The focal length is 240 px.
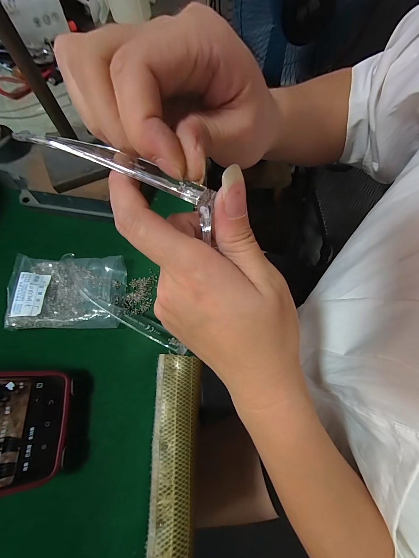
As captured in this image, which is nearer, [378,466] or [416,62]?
[378,466]

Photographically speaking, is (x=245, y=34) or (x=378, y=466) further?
(x=245, y=34)

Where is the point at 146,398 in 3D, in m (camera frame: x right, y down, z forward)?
(-0.057, 0.111, 0.213)

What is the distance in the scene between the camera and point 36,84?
237mm

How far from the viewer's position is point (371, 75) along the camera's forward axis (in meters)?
0.244

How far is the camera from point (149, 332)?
0.715 feet

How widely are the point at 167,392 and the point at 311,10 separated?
2.353ft

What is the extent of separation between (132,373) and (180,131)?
0.661 ft

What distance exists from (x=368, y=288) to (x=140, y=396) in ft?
0.697

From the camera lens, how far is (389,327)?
140mm

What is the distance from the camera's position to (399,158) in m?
0.252

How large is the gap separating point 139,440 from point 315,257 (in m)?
1.119

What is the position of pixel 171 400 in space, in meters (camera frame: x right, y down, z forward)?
(-0.034, 0.111, 0.207)

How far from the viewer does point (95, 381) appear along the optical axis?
8.82 inches

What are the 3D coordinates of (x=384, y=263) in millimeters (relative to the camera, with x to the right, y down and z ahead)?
(125, -9, 164)

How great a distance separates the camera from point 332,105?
24.1 cm

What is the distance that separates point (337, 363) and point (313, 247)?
3.549 ft

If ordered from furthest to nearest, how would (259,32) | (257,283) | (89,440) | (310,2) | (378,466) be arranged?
(259,32)
(310,2)
(89,440)
(378,466)
(257,283)

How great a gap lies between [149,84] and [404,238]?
0.171m

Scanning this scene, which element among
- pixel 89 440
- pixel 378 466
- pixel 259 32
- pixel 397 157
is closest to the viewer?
pixel 378 466

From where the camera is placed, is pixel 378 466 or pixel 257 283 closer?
pixel 257 283

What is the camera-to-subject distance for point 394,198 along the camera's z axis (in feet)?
0.588

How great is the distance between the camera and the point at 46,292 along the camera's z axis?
25.4cm
